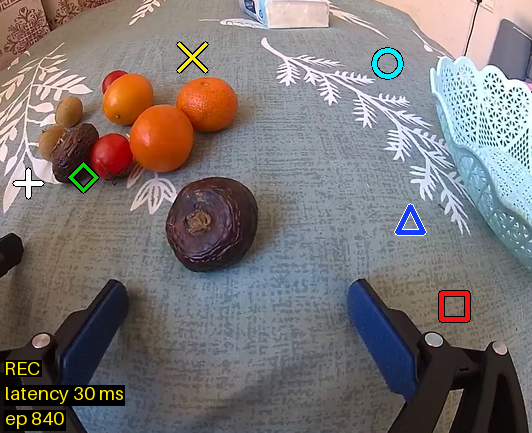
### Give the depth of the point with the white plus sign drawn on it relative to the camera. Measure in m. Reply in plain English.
The depth is 0.138 metres.

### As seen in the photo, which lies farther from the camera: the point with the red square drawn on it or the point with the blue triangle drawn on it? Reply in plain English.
The point with the blue triangle drawn on it is more distant.

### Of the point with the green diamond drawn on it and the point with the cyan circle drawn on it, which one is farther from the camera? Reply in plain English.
It's the point with the cyan circle drawn on it.

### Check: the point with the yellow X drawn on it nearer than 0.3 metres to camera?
yes

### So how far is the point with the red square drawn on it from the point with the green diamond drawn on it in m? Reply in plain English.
About 0.224 metres, straight-line.

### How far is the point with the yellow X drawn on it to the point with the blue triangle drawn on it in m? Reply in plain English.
Around 0.241 metres, point to point.

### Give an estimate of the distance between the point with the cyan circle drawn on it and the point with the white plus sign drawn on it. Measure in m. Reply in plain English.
About 0.360 metres.

